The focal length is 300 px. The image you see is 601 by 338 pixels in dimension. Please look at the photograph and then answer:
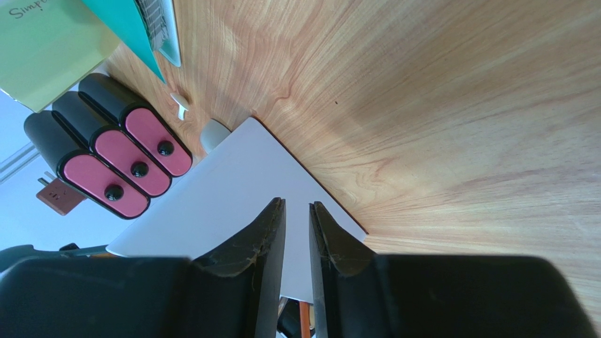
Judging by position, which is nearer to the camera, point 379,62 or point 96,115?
point 379,62

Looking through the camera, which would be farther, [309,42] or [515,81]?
[309,42]

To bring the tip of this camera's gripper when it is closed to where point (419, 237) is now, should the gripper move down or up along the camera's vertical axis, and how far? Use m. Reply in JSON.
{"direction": "down", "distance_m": 0.028}

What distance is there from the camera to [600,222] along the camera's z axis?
98 millimetres

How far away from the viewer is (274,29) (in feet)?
0.451

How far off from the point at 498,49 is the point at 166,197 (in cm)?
19.9

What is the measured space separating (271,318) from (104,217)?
94.7 cm

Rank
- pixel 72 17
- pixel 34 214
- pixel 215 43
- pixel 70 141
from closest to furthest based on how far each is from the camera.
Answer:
pixel 215 43, pixel 72 17, pixel 70 141, pixel 34 214

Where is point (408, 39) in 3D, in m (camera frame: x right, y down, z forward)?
(0.036, -0.041, 0.096)

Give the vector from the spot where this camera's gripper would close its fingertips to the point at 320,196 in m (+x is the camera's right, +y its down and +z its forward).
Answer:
(0.020, 0.006, 0.097)

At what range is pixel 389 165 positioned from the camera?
15.9 cm

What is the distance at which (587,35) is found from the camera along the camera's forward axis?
6.6cm

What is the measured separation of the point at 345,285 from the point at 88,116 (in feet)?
2.001

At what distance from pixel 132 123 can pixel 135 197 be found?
0.156 metres

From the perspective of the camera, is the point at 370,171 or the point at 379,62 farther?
the point at 370,171

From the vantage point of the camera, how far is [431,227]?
0.582 feet

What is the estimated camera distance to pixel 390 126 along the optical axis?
13.4 cm

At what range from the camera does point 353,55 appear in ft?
0.383

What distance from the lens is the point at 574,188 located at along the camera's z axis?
0.095m

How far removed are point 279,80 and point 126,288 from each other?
0.152 metres

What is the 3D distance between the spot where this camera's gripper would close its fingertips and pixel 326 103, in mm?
53

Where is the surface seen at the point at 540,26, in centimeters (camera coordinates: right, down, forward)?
(5.7, -3.3, 7.0)

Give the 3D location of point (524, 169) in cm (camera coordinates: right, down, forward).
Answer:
(7.8, 0.1, 10.2)

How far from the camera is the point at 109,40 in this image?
296 millimetres

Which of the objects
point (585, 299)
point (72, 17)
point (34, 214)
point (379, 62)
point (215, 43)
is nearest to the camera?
point (379, 62)

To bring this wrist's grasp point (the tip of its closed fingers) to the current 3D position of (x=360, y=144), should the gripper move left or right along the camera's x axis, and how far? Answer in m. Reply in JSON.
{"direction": "right", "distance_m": 0.035}
